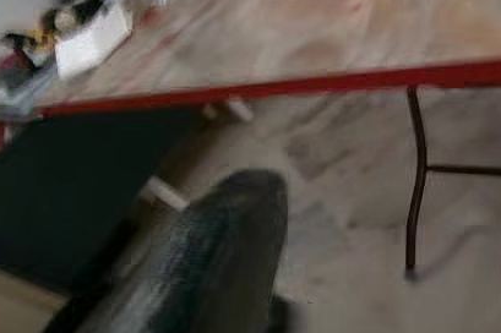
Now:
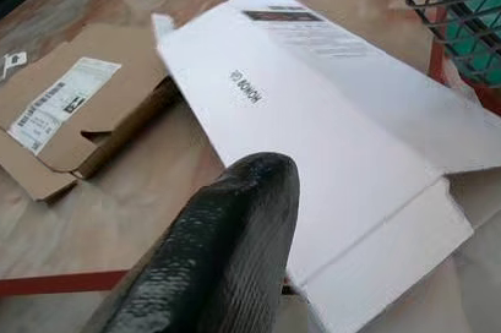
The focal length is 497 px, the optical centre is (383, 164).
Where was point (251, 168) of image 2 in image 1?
on the gripper
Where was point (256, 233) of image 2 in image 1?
on the gripper
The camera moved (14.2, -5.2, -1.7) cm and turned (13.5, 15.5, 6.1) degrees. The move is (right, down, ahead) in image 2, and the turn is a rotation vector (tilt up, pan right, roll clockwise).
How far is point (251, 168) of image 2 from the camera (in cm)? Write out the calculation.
Match in image 1: it moves with the camera, so can't triangulate
Depth by eye ≈ 8.7 cm
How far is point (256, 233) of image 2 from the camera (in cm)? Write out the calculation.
Match in image 1: it moves with the camera, so can't triangulate
Depth by eye ≈ 7.5 cm
